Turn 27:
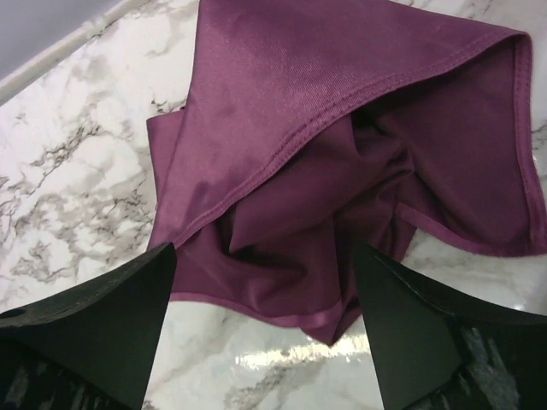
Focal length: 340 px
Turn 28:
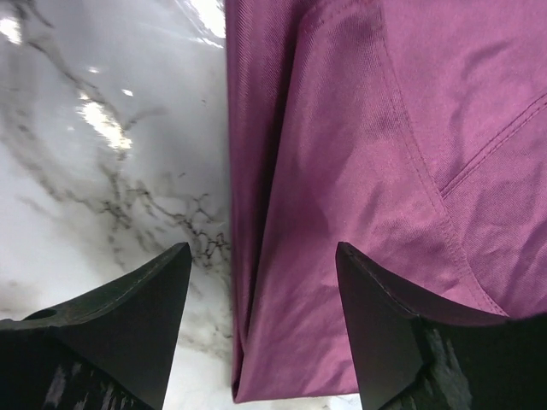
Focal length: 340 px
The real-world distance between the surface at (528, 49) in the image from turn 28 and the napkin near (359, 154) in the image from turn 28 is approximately 8.9 cm.
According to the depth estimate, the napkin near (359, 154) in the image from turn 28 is 15.3 cm from the camera.
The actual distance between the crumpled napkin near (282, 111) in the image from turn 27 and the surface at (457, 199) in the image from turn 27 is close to 10.6 cm.
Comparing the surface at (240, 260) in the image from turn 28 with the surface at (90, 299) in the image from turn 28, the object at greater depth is the surface at (240, 260) in the image from turn 28.
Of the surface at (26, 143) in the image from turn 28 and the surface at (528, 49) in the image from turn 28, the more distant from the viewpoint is the surface at (528, 49) in the image from turn 28.
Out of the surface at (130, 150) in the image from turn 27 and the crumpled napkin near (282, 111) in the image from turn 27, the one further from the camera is the surface at (130, 150) in the image from turn 27.
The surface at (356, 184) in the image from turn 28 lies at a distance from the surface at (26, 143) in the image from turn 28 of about 13.8 cm.
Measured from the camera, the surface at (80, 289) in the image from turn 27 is 9.3 cm away.
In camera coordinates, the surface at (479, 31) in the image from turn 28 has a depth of 14.2 cm.
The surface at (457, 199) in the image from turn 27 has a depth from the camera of 17.7 cm.
